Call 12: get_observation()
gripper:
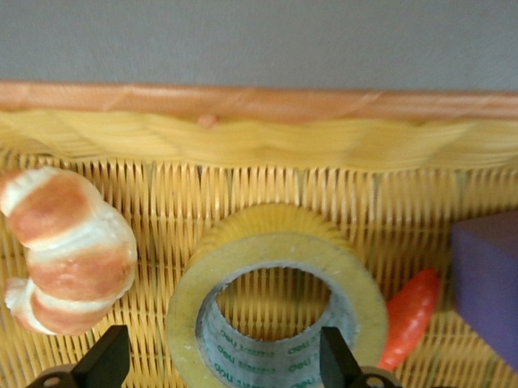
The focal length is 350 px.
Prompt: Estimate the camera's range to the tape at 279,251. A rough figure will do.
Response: 16cm

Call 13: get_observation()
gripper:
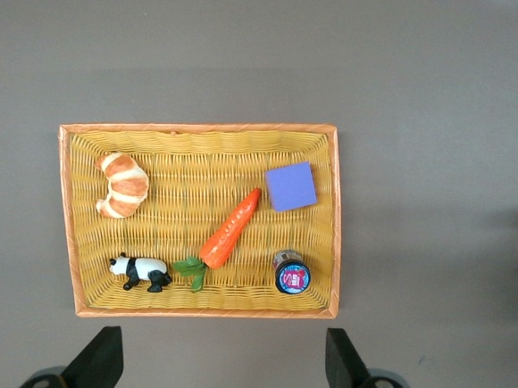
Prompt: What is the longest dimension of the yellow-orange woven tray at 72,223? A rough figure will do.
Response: 40cm

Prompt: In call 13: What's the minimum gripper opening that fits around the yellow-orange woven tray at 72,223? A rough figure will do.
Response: 28cm

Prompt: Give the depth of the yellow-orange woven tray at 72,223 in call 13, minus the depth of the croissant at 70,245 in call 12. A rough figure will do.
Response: 34cm

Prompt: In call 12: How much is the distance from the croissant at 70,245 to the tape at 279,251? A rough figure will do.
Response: 10cm

